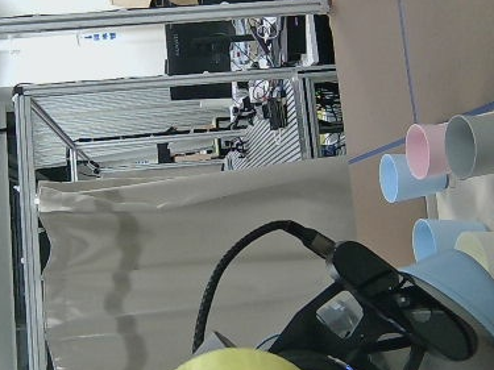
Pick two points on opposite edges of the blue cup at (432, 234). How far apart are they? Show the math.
Actual size ≈ 8.0 cm
Edge pixels: (412, 242), (469, 221)
Apparent size = √((469 − 412)² + (242 − 221)²) = 61 px
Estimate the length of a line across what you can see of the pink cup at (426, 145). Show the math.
Actual size ≈ 6.9 cm
Edge pixels: (424, 124), (429, 176)
Apparent size = √((429 − 424)² + (176 − 124)²) = 52 px
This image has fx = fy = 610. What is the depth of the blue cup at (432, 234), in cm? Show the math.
Distance = focal length × actual size / apparent size = 610 × 8.0 / 61 = 80.0 cm
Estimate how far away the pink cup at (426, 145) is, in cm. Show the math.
Distance = focal length × actual size / apparent size = 610 × 6.9 / 52 = 80.9 cm
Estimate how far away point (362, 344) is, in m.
0.419
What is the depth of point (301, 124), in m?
2.073
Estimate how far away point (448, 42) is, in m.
0.899
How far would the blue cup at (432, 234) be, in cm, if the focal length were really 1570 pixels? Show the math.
Distance = focal length × actual size / apparent size = 1570 × 8.0 / 61 = 205.9 cm
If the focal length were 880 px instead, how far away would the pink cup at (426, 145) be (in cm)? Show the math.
Distance = focal length × actual size / apparent size = 880 × 6.9 / 52 = 116.8 cm
